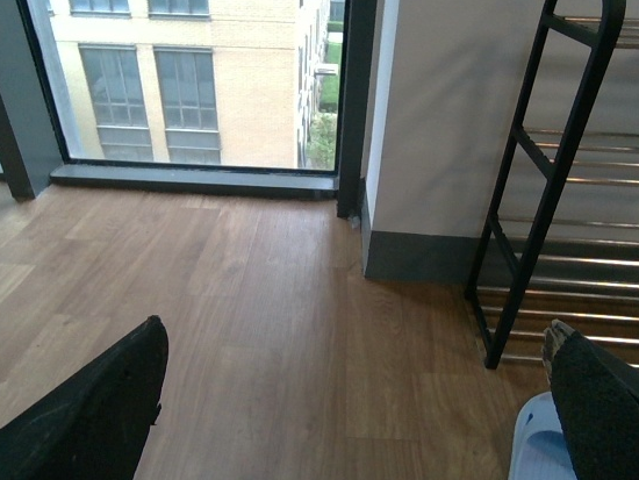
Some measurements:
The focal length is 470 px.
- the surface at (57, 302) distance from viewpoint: 834 millimetres
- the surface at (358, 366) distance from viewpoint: 726 millimetres
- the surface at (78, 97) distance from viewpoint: 1272 millimetres
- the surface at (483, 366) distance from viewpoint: 731 millimetres
